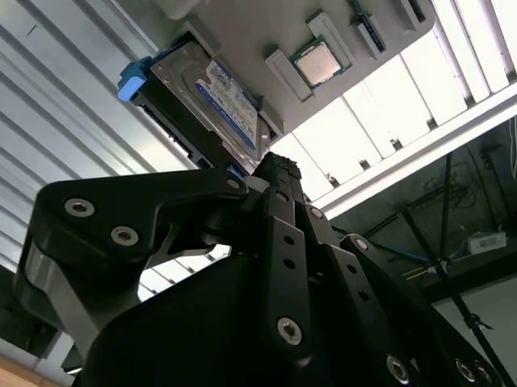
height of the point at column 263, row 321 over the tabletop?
28.9 cm
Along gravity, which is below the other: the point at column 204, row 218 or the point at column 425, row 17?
The point at column 425, row 17
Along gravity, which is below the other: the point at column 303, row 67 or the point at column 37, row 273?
The point at column 303, row 67
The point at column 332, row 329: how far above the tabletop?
28.0 cm
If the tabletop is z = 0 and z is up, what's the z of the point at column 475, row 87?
0.0 cm
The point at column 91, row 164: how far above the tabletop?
0.0 cm
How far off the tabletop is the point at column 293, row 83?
1.7 cm
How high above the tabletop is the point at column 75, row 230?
27.7 cm
